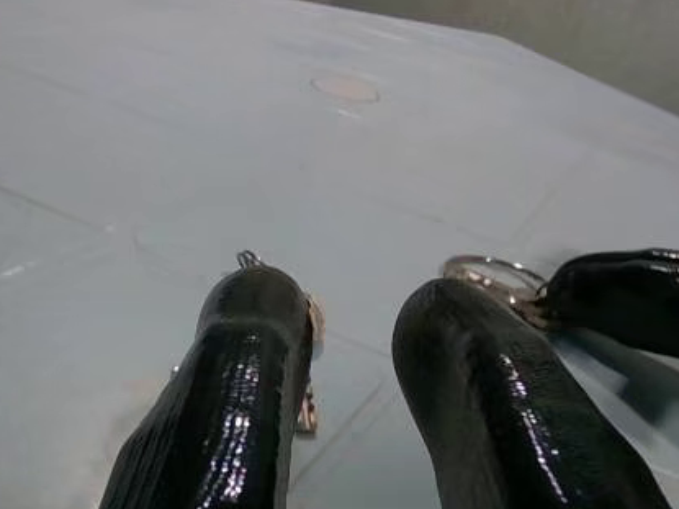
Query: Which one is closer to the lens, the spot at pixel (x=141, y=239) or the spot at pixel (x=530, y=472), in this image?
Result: The spot at pixel (x=530, y=472) is in front.
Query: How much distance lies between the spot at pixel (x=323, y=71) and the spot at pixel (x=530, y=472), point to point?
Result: Close to 472 mm.
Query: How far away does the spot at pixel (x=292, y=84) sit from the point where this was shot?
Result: I'd say 453 mm.
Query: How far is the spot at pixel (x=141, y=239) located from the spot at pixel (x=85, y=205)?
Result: Around 30 mm, point to point.
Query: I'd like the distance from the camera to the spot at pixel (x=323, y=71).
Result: 505 mm or so.
